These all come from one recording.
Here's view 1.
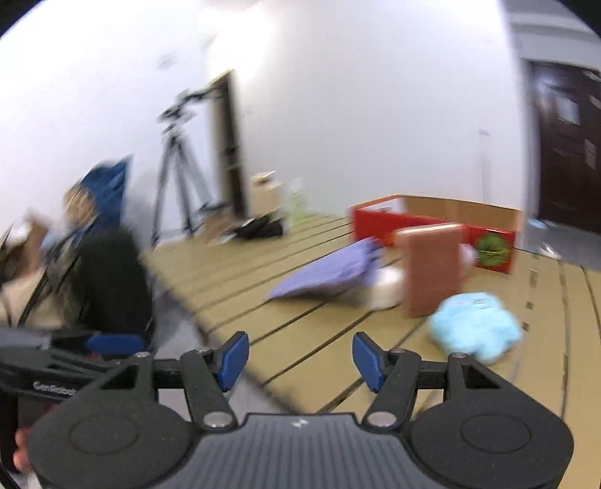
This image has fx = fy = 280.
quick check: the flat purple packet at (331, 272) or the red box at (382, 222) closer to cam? flat purple packet
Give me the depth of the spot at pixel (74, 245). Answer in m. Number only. 0.860
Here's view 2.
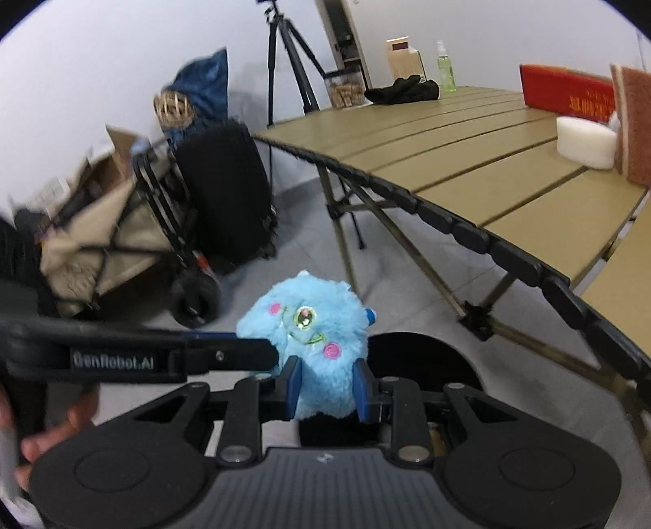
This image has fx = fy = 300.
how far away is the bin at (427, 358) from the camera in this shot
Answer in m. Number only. 0.389
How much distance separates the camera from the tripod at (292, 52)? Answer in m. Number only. 0.817
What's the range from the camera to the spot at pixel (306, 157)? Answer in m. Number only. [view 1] 2.341
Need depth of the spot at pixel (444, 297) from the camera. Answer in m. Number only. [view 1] 0.280
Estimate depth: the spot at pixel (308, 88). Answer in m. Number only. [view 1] 2.018
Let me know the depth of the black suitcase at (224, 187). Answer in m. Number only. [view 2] 0.938
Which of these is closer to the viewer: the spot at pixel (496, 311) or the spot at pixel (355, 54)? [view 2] spot at pixel (496, 311)
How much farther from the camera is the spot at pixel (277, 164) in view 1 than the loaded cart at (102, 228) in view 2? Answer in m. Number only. 1.997
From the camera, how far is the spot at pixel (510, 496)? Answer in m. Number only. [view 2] 0.036
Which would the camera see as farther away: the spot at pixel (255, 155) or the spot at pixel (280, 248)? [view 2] spot at pixel (280, 248)
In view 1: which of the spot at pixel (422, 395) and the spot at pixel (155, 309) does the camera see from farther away spot at pixel (155, 309)
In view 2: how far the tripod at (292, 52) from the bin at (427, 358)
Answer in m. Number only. 1.069
